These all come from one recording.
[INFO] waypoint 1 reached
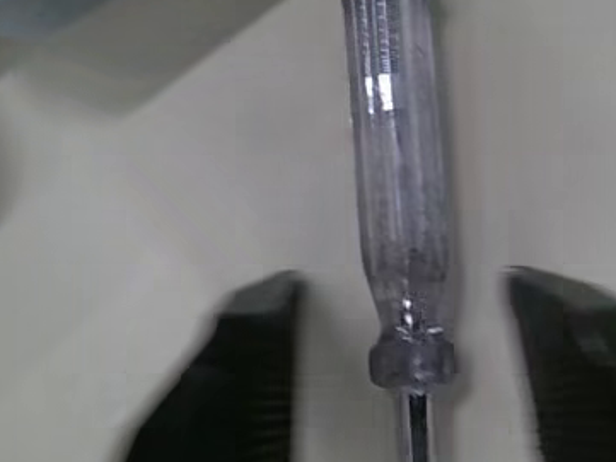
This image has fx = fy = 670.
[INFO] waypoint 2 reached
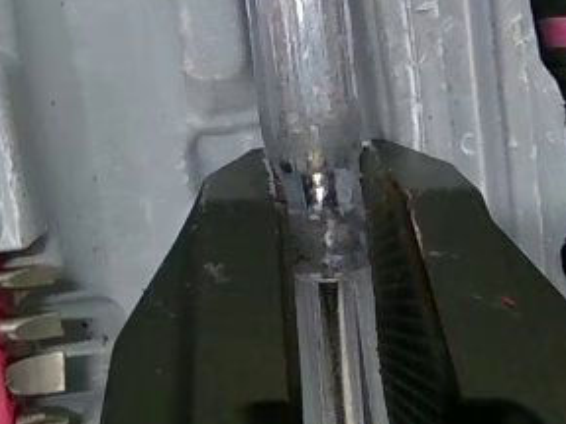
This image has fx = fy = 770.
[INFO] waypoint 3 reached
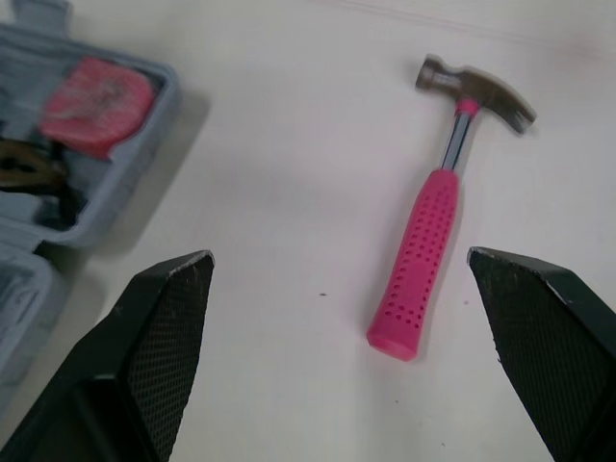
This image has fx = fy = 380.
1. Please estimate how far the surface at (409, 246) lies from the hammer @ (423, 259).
9 mm.
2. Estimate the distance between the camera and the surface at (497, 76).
237 mm.
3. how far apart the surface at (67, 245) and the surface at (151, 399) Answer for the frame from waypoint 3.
149 mm.
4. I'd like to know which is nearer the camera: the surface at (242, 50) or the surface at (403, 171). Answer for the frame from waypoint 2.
The surface at (403, 171).
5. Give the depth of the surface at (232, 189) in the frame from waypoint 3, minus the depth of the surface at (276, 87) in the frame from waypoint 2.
103 mm.
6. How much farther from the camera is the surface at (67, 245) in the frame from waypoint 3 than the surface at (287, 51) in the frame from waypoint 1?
74 mm.
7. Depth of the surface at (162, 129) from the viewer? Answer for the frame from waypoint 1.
104 mm.
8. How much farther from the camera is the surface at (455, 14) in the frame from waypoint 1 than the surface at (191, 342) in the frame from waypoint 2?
38 mm.
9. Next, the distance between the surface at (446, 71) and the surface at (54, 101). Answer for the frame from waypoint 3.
224 mm.
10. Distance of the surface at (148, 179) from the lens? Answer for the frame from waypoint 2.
116 mm.
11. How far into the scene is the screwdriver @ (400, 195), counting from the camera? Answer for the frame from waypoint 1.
94 mm.
